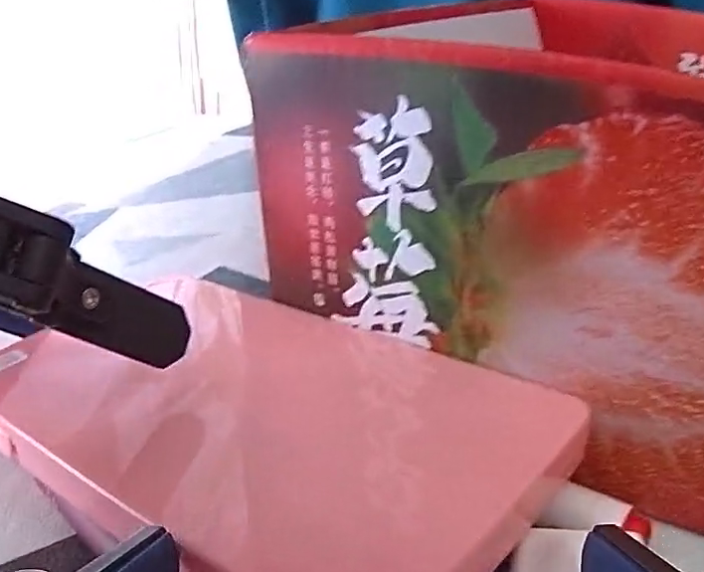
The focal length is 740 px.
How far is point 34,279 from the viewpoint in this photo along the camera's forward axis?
152mm

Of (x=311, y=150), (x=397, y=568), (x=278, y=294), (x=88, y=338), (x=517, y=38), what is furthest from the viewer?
(x=517, y=38)

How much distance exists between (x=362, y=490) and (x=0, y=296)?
8.8 cm

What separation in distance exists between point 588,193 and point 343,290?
9.4 cm

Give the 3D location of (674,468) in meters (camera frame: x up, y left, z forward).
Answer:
(-0.050, -0.091, 0.191)

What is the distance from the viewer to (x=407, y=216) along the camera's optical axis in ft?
0.714

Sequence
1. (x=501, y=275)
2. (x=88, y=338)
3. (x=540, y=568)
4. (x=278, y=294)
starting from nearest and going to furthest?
(x=540, y=568), (x=88, y=338), (x=501, y=275), (x=278, y=294)

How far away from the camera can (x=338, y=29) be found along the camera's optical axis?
0.879 feet

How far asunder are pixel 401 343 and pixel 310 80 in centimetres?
8.4

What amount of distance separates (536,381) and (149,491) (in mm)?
115

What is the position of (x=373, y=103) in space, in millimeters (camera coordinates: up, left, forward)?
(53, -6, 210)

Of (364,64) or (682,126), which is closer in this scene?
(682,126)

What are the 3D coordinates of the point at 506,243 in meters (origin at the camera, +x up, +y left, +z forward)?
(0.012, -0.042, 0.200)

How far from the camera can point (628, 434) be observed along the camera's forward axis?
197 mm

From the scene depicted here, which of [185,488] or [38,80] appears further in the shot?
[38,80]

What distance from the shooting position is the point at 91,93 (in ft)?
2.764

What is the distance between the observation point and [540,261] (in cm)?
19.5

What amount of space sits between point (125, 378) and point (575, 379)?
0.406 ft

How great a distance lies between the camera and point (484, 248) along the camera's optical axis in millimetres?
205

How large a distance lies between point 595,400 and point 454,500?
0.073 metres

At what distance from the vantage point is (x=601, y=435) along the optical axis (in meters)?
0.203

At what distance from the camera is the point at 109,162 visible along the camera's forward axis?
578 millimetres

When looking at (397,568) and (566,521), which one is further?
(566,521)
